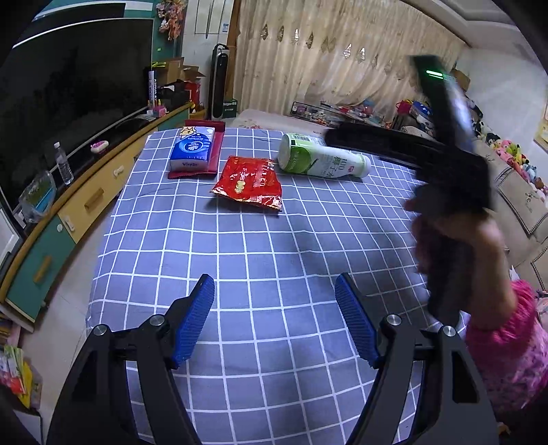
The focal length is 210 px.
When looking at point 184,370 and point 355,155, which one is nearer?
point 184,370

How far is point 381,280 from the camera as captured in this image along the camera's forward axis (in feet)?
0.654

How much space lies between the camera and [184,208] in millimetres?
221

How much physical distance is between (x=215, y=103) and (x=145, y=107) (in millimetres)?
867

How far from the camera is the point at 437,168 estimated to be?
0.105 metres

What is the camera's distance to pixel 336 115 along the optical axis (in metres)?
2.206

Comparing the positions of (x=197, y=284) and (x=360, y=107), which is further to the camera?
(x=360, y=107)

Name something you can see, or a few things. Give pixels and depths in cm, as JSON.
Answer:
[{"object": "dark red tray", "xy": [212, 161], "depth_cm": 28.4}, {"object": "red snack bag", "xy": [248, 183], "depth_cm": 25.6}, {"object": "cloth", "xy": [257, 257], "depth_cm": 19.6}, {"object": "blue tissue pack", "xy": [192, 149], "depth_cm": 25.3}]

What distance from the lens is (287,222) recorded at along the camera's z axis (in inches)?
9.25

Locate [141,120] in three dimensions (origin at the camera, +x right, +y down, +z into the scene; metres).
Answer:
(-0.965, -0.779, 1.201)

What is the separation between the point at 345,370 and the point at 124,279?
0.203 metres

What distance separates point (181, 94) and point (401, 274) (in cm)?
203.5

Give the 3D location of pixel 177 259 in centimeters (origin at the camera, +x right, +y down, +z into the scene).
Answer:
(-8.6, 3.1, 17.7)

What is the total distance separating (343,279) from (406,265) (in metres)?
0.173

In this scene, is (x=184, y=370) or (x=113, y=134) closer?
(x=184, y=370)

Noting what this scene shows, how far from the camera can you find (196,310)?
0.283 ft

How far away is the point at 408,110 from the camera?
1.889 metres

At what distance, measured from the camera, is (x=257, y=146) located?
32.2 centimetres
